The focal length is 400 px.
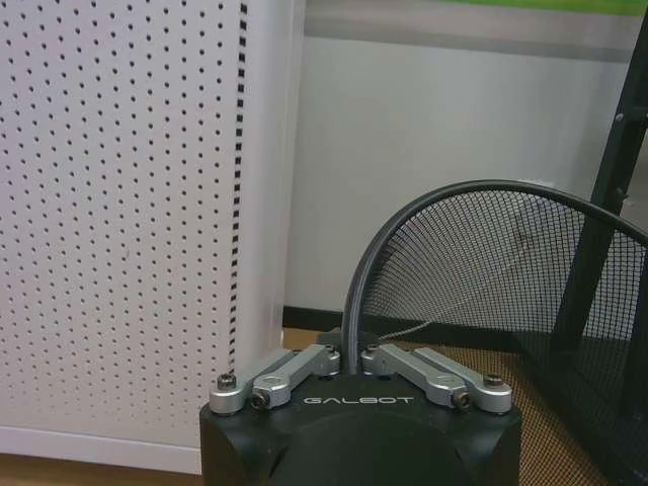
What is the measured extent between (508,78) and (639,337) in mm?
553

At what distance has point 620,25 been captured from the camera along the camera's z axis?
0.79 m

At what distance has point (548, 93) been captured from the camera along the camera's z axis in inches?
32.76

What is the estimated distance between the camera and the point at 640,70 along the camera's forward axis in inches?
27.34

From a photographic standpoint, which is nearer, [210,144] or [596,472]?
[210,144]

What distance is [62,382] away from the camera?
48.4cm

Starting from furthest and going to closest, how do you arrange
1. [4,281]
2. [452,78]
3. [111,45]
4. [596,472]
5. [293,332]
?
1. [293,332]
2. [452,78]
3. [596,472]
4. [4,281]
5. [111,45]

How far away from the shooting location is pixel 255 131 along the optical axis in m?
0.41

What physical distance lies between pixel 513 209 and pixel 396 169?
283 mm

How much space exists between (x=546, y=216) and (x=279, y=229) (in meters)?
0.64

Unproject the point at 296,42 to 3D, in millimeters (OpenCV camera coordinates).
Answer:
(-38, -280, 535)

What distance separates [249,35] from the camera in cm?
37.6

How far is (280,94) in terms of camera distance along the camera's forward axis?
1.497ft

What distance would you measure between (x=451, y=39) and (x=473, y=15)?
0.06 m

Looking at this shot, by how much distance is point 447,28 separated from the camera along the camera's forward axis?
0.81m

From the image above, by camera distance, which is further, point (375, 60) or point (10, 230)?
point (375, 60)

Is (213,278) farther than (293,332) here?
No

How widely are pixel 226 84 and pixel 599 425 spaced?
74.6 cm

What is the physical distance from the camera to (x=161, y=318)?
1.486 ft

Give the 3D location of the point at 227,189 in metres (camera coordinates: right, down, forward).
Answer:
(-0.099, -0.060, 0.408)

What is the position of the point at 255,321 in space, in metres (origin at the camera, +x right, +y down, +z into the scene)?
(-0.083, 0.089, 0.482)

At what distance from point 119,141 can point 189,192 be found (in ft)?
0.28

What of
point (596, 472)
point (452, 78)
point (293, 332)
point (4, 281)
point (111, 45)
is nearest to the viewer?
point (111, 45)
